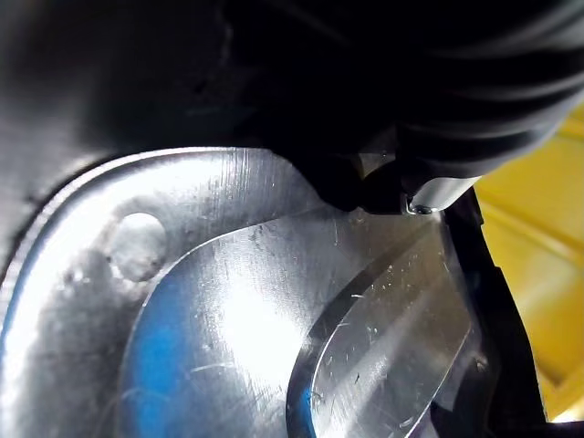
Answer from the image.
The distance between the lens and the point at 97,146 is 6.9 cm.
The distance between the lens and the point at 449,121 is 7.3 cm.
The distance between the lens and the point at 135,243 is 8.2 cm.
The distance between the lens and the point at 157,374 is 8.5 cm.
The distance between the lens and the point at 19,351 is 6.3 cm.
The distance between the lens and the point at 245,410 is 10.0 cm.
